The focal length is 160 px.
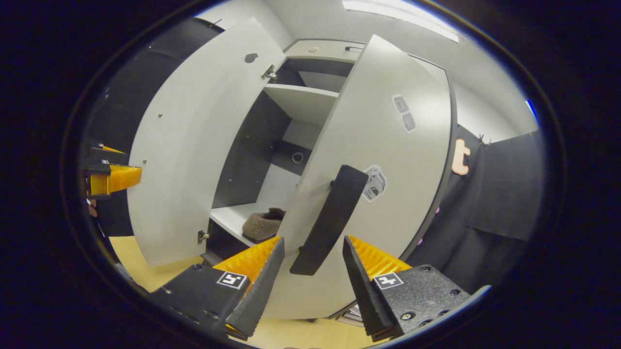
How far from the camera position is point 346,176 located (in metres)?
0.147

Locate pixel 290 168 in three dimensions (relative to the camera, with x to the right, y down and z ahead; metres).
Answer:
(-0.087, -0.044, 0.629)

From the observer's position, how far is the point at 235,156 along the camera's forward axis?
1.370 feet

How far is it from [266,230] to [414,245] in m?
0.328

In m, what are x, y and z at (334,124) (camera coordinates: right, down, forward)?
(0.030, -0.081, 0.192)

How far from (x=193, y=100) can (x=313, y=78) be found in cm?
45.6

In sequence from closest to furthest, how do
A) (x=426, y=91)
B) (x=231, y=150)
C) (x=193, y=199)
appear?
1. (x=426, y=91)
2. (x=193, y=199)
3. (x=231, y=150)

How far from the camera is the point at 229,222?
0.387 meters

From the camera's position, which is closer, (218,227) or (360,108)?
(360,108)

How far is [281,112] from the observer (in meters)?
0.535

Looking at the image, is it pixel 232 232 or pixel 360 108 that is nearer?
pixel 360 108

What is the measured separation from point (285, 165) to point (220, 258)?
0.495m

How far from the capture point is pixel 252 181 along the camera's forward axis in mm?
565

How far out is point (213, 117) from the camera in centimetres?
27.1

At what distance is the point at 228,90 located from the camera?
0.262 meters

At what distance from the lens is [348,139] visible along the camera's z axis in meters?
0.195

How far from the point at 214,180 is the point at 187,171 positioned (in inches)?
3.84

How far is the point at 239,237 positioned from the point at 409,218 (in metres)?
0.385

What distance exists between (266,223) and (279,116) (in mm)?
436

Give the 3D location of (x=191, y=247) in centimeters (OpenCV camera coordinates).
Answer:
(-37.4, 24.5, 32.0)

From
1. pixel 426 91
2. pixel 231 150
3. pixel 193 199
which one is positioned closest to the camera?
pixel 426 91

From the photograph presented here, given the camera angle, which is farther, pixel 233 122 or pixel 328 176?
pixel 233 122

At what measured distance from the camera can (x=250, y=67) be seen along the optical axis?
266 millimetres
